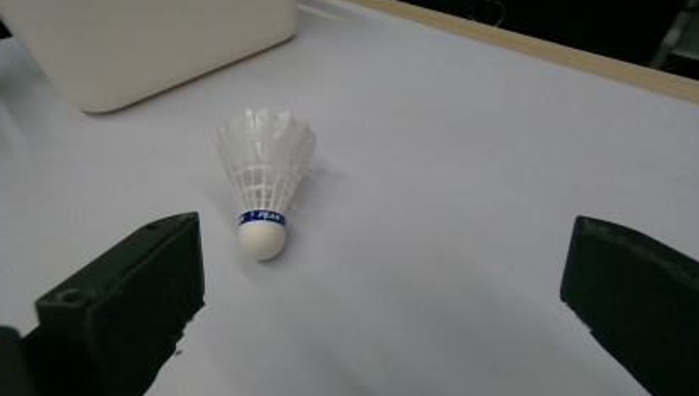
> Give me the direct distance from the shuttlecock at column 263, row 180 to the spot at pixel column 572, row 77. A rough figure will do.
about 290 mm
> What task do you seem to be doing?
Picking up a shuttlecock
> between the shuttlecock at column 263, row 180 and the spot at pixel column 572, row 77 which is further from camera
the spot at pixel column 572, row 77
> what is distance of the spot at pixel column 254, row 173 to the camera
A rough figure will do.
about 202 mm
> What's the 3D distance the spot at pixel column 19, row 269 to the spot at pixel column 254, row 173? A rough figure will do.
about 149 mm
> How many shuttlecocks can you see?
There is one shuttlecock.
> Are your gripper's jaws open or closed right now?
Open
